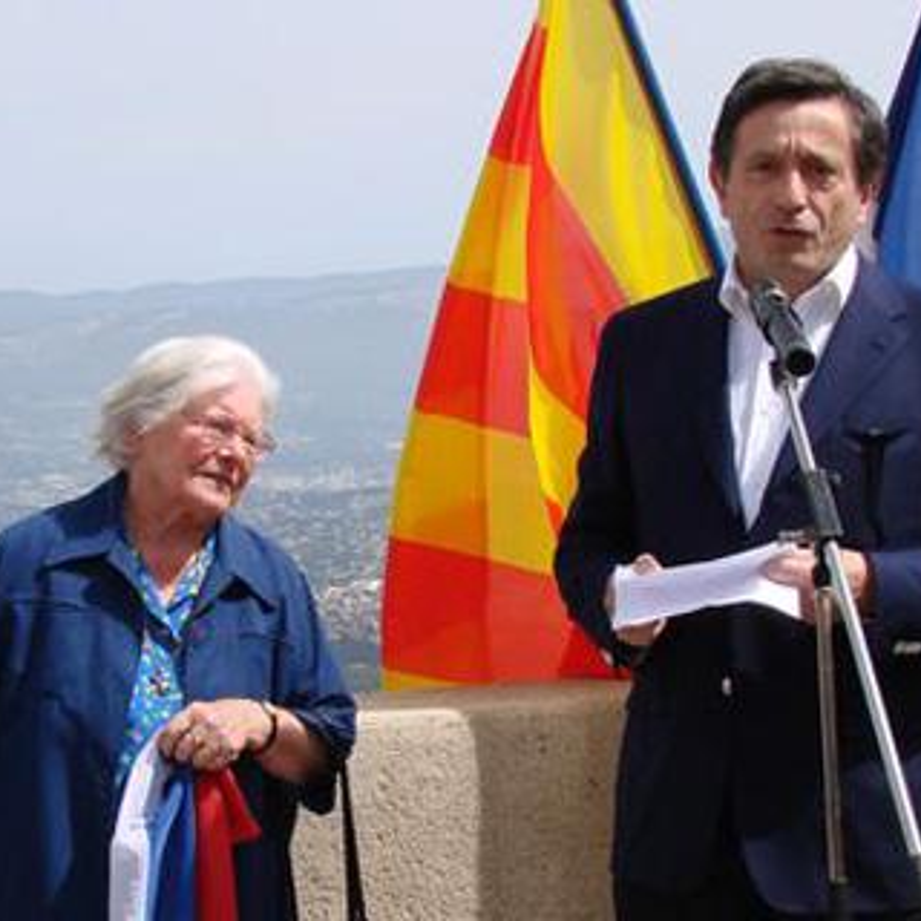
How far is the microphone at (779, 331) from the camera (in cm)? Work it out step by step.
Edges: (762, 282), (801, 378)
Actual size parallel to the image plane ≈ 14.0 cm
Size in pixels = sqrt((801 - 762)^2 + (378 - 282)^2) = 104 px
Focal length ≈ 2040 px
Distance = focal length * actual size / size in pixels = 2040 * 14.0 / 104 = 274.6 cm
